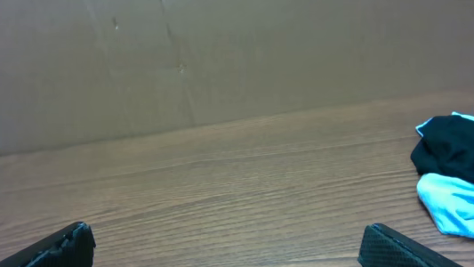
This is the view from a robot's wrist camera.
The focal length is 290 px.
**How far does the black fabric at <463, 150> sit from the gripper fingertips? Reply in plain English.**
The gap between the jaw tips and the black fabric at <463, 150> is about 367 millimeters.

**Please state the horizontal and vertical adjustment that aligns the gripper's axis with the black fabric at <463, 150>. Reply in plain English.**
The alignment correction needed for the black fabric at <463, 150> in the gripper frame is 276 millimeters to the right and 88 millimeters down.

